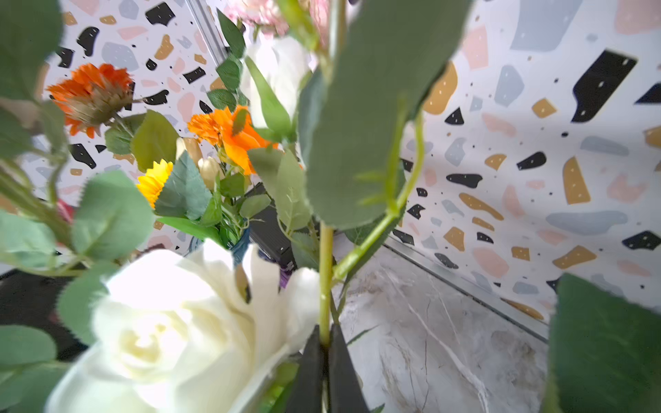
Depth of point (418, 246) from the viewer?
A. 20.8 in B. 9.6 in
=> A
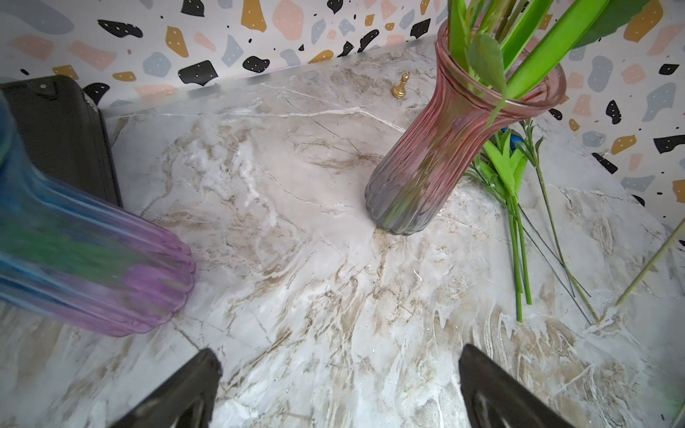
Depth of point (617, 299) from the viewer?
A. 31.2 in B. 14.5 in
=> B
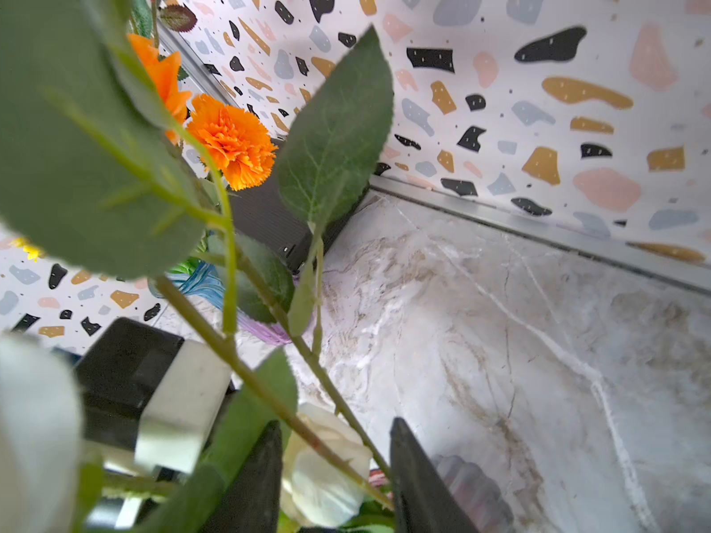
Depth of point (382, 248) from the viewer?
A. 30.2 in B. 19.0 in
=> B
